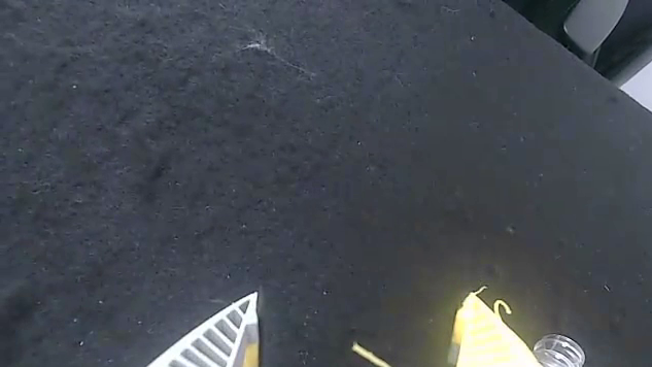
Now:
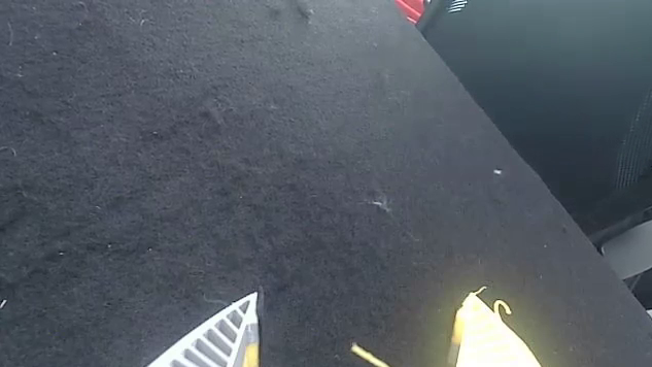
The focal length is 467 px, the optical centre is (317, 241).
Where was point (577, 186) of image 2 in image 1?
out of view
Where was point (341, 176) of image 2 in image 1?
[202, 29]
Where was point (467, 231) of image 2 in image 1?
[372, 49]
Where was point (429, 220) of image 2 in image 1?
[323, 49]
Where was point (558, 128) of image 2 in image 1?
out of view
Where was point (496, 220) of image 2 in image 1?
[405, 27]
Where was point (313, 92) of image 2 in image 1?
out of view
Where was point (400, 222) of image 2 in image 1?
[288, 60]
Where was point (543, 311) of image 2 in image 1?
[478, 109]
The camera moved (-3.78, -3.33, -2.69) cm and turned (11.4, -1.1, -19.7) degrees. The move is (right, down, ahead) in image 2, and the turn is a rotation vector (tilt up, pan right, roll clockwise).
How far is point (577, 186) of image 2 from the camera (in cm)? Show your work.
Match in image 1: out of view, so can't triangulate
Depth by eye ≈ 60.1 cm
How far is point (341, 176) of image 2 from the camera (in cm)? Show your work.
Match in image 1: (202, 29)
Lens distortion: small
Corrected for the turn = (202, 29) rotated by (-11.4, 1.1, 19.7) degrees = (276, 110)
Disparity in y = 110 − 176 = -66 px
Pixels from centre = 110 − 241 = -131 px
Depth = (focal length × move down − pixels from centre × move ahead) / disparity = (467 × (-3.33) − (-131) × (-2.69)) / (-66) = (-1555.11 − 352.39) / (-66) = -1907.5 / (-66) = 28.9 cm
